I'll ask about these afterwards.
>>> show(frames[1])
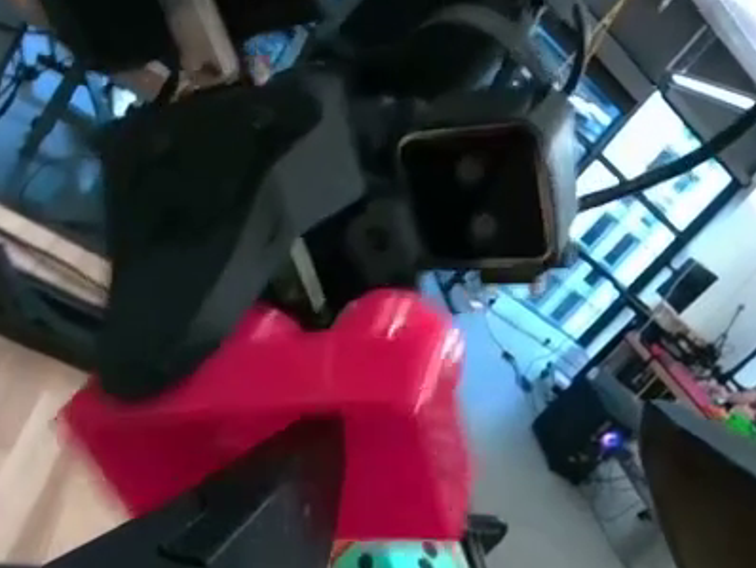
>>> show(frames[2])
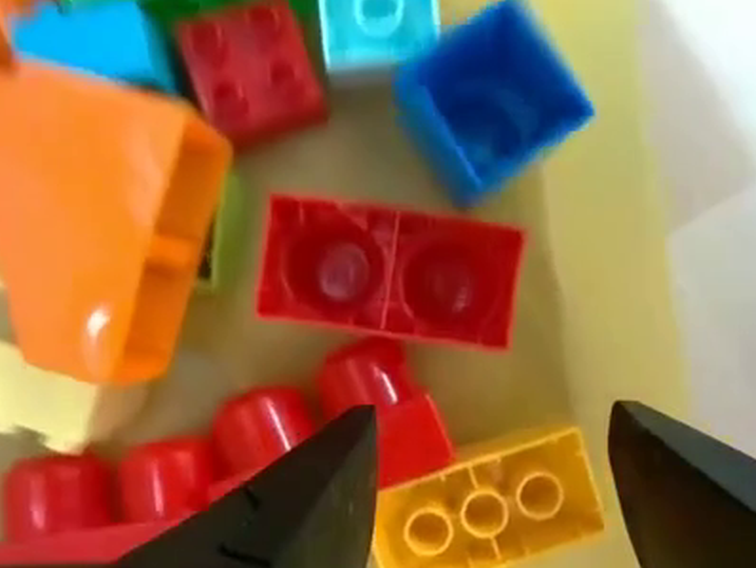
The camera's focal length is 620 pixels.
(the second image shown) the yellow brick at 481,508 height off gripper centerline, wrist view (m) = down 0.048
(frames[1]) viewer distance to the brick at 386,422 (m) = 0.093
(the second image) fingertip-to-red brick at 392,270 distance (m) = 0.061
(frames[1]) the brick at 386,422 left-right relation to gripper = left
